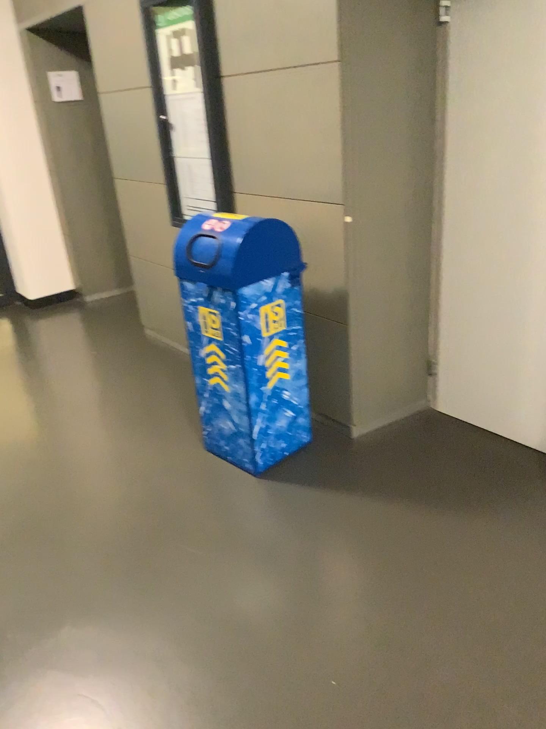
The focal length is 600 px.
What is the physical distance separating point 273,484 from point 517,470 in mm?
1017

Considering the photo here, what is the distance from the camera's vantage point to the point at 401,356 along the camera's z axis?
281cm

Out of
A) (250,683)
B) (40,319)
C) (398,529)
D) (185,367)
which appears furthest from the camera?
(40,319)

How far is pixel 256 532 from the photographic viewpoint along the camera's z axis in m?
2.29

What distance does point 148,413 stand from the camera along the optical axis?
128 inches

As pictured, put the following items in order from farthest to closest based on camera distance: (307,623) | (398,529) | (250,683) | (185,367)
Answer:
1. (185,367)
2. (398,529)
3. (307,623)
4. (250,683)

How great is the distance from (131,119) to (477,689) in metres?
3.32

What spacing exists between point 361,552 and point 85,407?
187 cm

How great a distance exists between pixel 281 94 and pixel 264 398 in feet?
4.14

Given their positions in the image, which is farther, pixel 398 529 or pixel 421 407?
pixel 421 407

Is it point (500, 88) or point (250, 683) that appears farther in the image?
point (500, 88)

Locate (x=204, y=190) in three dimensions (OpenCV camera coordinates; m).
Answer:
(-0.35, -0.88, 3.19)

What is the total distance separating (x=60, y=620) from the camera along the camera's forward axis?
1.95 m

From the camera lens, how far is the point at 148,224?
3.87 meters

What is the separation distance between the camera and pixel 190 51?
2896 mm

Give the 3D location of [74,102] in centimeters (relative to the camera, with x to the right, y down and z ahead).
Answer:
(-154, -198, 471)

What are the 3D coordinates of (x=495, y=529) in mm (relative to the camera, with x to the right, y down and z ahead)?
(807, 626, 2184)

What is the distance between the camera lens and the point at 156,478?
8.78ft

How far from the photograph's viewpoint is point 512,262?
241 cm

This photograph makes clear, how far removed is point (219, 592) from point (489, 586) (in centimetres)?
88

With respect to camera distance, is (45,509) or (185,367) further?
(185,367)

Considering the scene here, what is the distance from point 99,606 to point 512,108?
7.49 ft

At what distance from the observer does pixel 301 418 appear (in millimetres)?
2703
